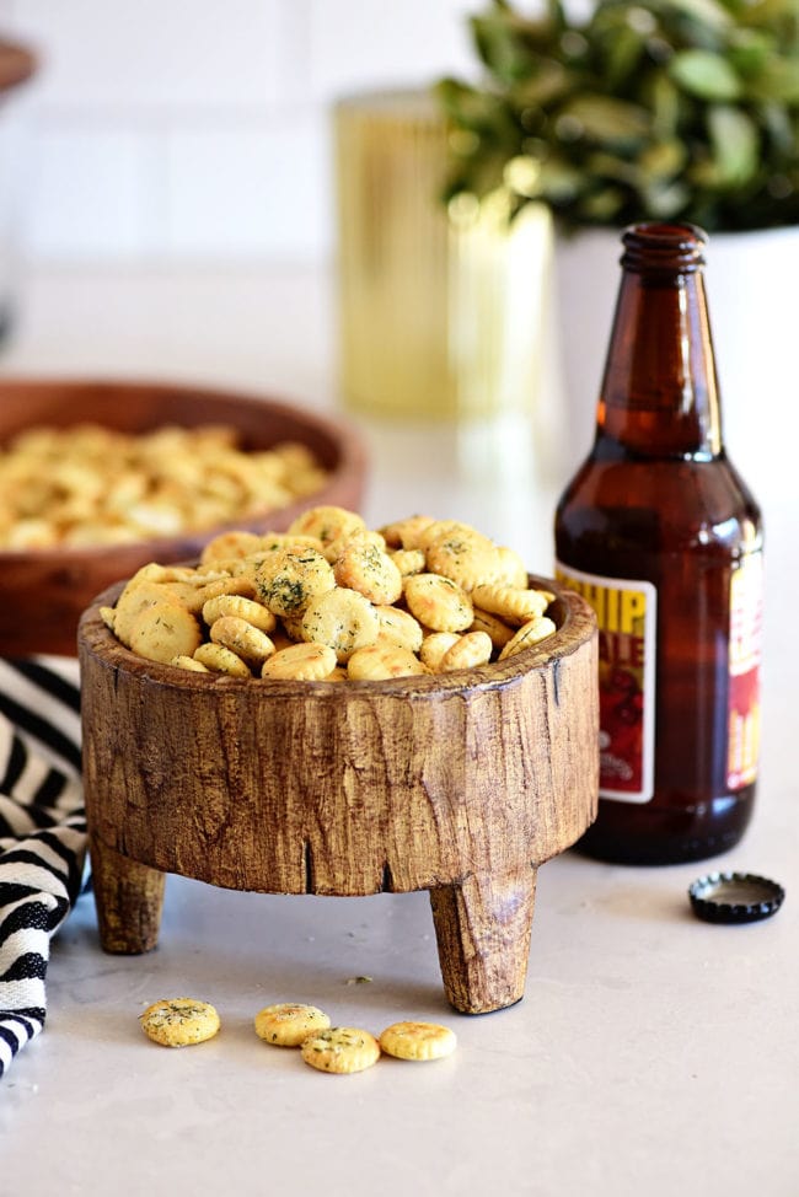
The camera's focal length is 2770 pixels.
Query: Which would measure longer end to end, the seasoned cracker at (180, 1021) or the yellow glass vase at (430, 275)?
A: the yellow glass vase B: the seasoned cracker
Result: A: the yellow glass vase
Query: Report the depth value at the wooden footed bowl at (344, 790).
A: 31.2 inches B: 91.4 inches C: 44.6 inches D: 63.8 inches
Result: A: 31.2 inches
Query: Size comparison between the brown glass beer bottle and the wooden footed bowl at (344, 790), please. Which is bigger?
A: the brown glass beer bottle B: the wooden footed bowl
Result: A: the brown glass beer bottle
Query: Which object lies further away from the lens, the yellow glass vase at (430, 275) or the seasoned cracker at (180, 1021)?
A: the seasoned cracker B: the yellow glass vase
Result: B: the yellow glass vase
